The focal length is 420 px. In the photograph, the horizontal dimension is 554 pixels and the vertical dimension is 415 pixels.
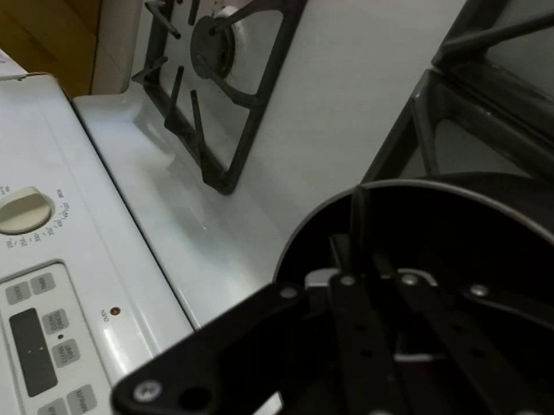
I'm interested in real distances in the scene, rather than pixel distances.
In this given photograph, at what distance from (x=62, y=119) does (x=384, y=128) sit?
0.389 metres

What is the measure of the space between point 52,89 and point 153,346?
389 millimetres

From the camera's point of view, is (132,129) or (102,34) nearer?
(132,129)

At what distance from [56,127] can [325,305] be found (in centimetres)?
47.2

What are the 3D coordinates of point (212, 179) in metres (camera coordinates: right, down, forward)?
(-0.073, -0.031, 0.476)

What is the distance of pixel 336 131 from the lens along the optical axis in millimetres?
344

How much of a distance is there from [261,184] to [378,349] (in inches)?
13.63

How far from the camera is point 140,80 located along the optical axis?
0.577 metres

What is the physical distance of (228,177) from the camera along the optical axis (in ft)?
1.521

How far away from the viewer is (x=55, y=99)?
1.740 feet

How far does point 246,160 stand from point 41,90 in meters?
0.298

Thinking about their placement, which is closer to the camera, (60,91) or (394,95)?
(394,95)

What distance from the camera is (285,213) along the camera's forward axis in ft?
1.325

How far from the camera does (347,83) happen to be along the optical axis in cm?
33.1

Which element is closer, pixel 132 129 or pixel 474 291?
pixel 474 291

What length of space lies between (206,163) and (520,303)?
0.404 meters

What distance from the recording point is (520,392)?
75 mm

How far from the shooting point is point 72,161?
455mm

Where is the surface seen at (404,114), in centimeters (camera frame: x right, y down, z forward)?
(8.6, -6.3, 28.5)

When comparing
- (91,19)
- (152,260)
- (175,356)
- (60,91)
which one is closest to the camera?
(175,356)

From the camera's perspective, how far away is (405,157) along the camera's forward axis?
0.296 m

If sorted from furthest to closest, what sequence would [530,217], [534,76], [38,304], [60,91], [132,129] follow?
[132,129], [60,91], [38,304], [534,76], [530,217]

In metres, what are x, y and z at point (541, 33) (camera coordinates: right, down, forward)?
(0.146, -0.096, 0.233)
